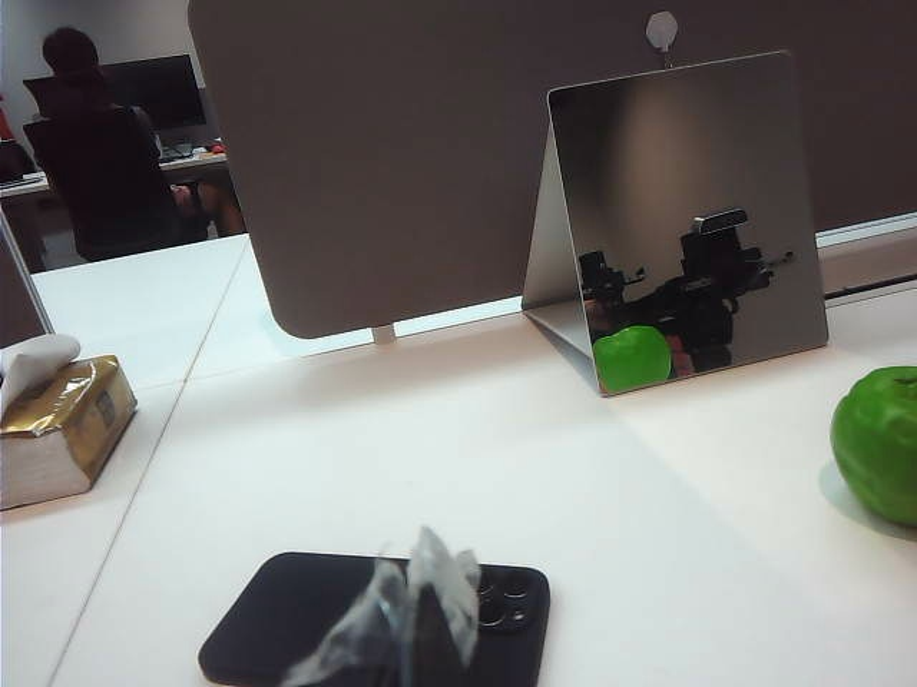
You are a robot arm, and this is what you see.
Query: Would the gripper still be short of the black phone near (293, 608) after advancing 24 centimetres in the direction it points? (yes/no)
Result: no
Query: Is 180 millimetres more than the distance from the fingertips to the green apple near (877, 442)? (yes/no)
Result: no
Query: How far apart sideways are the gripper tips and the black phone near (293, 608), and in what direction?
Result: left 0.082 metres
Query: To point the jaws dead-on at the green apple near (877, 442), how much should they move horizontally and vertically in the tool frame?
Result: right 0.204 metres and down 0.115 metres
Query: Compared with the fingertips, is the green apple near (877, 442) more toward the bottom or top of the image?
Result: top
